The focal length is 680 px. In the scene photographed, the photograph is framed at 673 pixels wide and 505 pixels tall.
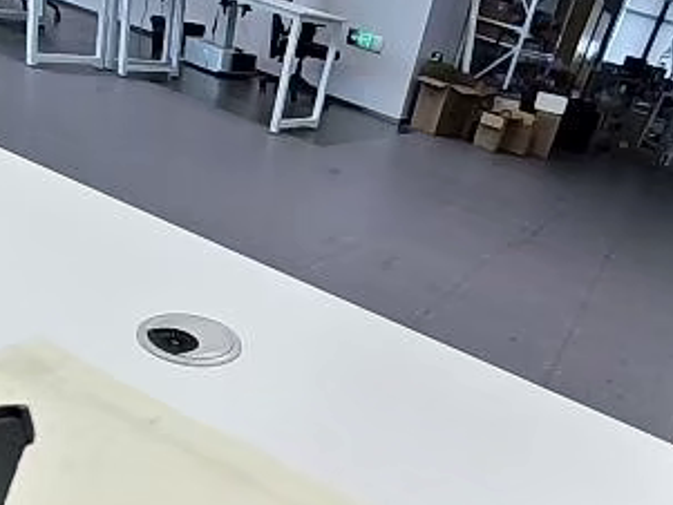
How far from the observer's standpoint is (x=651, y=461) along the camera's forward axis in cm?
37.7

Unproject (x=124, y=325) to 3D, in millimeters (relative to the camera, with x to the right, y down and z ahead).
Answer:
(-119, 41, 386)

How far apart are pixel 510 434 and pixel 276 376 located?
0.137 metres

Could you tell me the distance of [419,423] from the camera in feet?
1.186

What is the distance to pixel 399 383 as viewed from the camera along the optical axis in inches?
15.56

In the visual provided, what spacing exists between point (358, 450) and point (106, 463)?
0.389ft

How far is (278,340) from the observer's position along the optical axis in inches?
16.13

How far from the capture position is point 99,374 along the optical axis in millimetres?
336

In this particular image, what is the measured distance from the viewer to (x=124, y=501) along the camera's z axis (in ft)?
0.848

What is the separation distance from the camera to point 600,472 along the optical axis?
1.165 feet

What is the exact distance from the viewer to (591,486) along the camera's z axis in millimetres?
340

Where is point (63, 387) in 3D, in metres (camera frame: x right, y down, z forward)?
(-0.129, 0.064, 0.319)

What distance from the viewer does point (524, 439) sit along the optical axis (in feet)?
1.207

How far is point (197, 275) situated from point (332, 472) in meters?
0.204

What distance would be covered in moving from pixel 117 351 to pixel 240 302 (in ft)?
0.338

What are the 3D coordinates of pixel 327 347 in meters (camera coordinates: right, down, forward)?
(-0.006, 0.059, 0.417)
